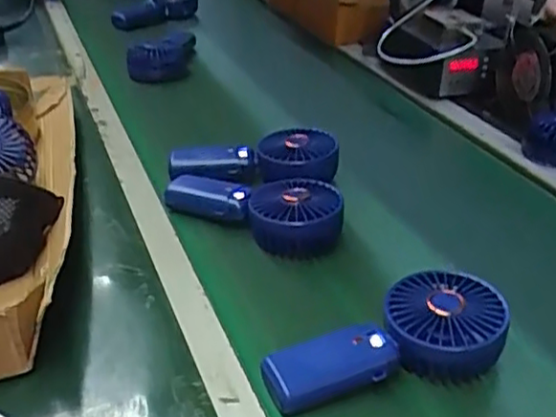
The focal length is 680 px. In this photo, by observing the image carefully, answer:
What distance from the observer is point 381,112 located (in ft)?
2.777

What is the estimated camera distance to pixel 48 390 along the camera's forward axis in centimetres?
46.5

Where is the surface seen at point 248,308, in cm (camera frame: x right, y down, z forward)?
(-3.0, 10.2, 68.7)

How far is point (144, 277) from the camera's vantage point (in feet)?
1.851

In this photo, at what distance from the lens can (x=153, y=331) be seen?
515 millimetres

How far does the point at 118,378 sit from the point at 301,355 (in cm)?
13.0

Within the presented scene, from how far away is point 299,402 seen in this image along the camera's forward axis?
0.464m

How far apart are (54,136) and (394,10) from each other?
0.566 meters

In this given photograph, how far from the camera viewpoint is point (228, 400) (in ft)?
1.521

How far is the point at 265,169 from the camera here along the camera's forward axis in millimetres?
723

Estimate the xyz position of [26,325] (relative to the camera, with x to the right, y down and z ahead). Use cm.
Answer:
(-17.2, 8.0, 45.8)

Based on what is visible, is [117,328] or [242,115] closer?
[117,328]

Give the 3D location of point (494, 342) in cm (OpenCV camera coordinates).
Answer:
(15.2, 9.4, 48.0)

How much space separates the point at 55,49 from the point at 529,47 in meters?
0.649

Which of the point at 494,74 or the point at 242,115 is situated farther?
the point at 242,115

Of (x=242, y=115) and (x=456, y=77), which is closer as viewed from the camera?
(x=456, y=77)

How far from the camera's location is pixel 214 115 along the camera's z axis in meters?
1.076

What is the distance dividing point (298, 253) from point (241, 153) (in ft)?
0.591

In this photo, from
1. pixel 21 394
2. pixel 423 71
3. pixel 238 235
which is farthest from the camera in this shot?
pixel 423 71

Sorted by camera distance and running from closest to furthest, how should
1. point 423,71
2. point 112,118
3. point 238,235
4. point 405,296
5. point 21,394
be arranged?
1. point 21,394
2. point 405,296
3. point 238,235
4. point 112,118
5. point 423,71

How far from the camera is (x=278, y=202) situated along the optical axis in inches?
24.79

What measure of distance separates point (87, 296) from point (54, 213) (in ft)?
0.274

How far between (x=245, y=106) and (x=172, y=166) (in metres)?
0.353
